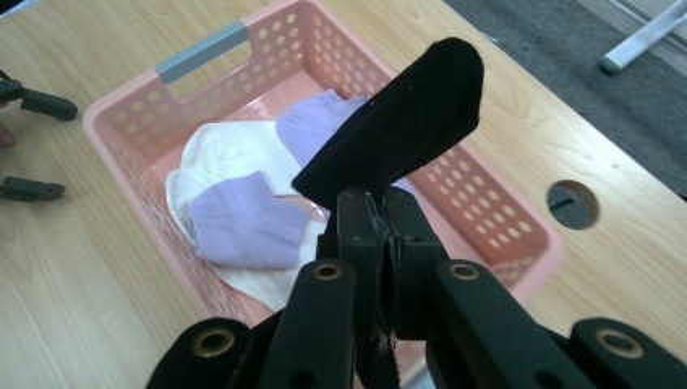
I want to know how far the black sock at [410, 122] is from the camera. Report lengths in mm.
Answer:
110
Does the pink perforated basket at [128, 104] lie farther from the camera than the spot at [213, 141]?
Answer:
No
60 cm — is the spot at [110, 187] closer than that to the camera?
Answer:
Yes
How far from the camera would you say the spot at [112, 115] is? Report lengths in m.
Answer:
0.268
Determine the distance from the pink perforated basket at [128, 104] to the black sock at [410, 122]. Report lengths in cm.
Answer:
25.1
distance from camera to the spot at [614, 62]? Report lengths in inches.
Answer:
42.5
